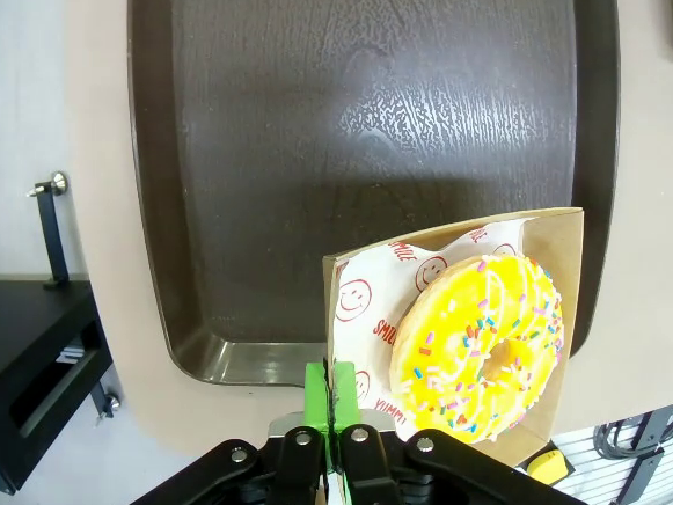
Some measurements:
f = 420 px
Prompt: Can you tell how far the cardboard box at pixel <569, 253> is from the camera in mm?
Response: ~182 mm

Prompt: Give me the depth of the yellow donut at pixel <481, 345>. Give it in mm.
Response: ~170 mm

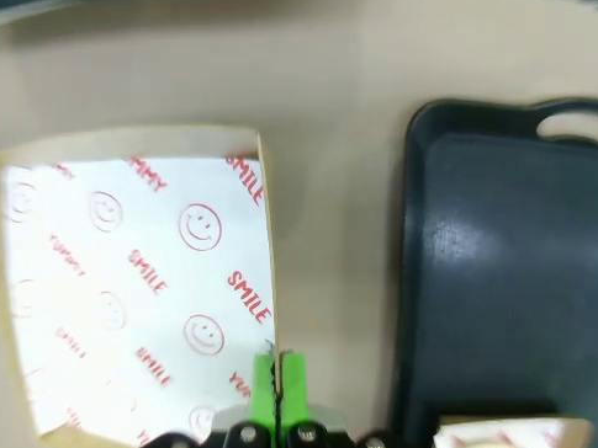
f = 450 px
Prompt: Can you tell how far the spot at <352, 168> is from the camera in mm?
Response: ~306 mm

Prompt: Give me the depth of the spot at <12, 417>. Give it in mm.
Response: ~352 mm

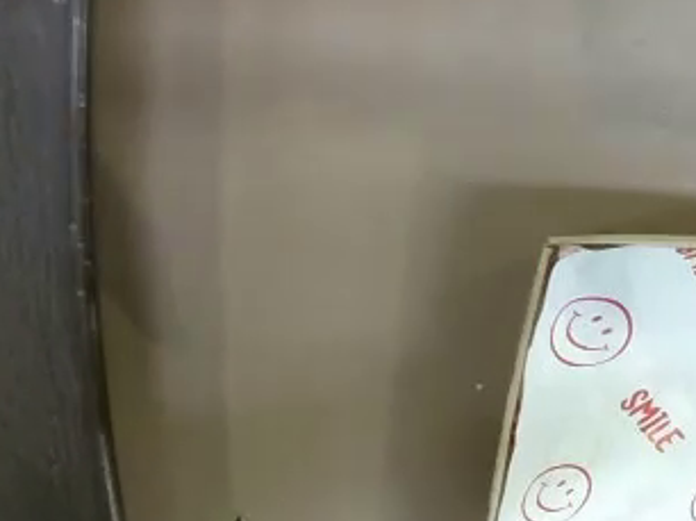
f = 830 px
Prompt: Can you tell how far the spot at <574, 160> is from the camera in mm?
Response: ~165 mm

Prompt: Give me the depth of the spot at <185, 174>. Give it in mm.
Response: ~174 mm

